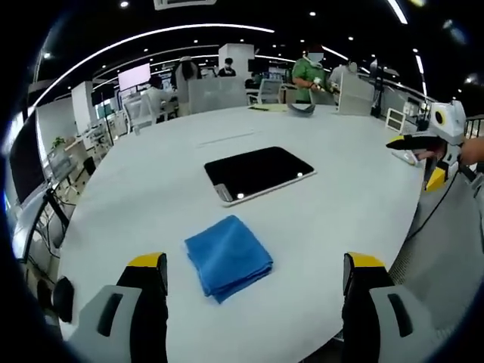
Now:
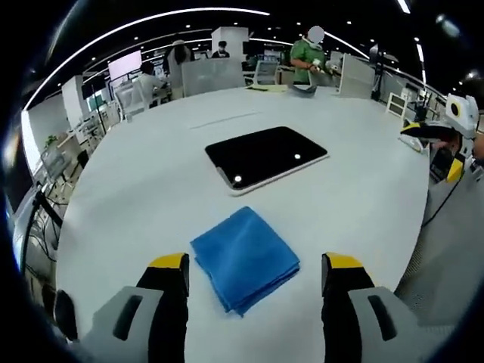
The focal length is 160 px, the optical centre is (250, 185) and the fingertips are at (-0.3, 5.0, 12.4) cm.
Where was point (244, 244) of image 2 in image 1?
[227, 245]
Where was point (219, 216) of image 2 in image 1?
[209, 222]
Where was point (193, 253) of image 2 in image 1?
[185, 250]
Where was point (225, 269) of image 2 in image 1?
[210, 263]
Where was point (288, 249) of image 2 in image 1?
[264, 250]
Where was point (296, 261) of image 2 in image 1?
[268, 260]
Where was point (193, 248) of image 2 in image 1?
[187, 245]
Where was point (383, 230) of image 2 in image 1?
[364, 240]
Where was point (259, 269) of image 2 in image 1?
[237, 265]
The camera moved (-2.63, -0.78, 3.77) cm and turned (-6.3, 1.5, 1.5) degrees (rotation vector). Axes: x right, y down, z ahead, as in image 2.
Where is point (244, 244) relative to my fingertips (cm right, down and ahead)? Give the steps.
Match in image 1: (227, 245)
Lens distortion: too large to triangulate
Estimated depth ~ 16.4 cm
Right of the camera ~ -0.6 cm
Down from the camera ~ 6.3 cm
From the fingertips = (right, down, depth) - fingertips = (-0.6, 6.3, 16.4) - (-0.3, 5.0, 12.4) = (-0.3, 1.3, 4.0) cm
Would closing now pinch that exact spot? no
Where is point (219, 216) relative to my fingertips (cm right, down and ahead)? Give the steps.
Match in image 1: (209, 222)
Lens distortion: too large to triangulate
Estimated depth ~ 21.2 cm
Right of the camera = (x - centre x) * depth / focal length = (219 - 250) * 21.2 / 160 = -4.1 cm
Down from the camera = (y - centre y) * depth / focal length = (216 - 185) * 21.2 / 160 = 4.1 cm
From the fingertips = (right, down, depth) - fingertips = (-4.1, 4.1, 21.2) - (-0.3, 5.0, 12.4) = (-3.8, -0.9, 8.8) cm
Would closing now pinch that exact spot? no
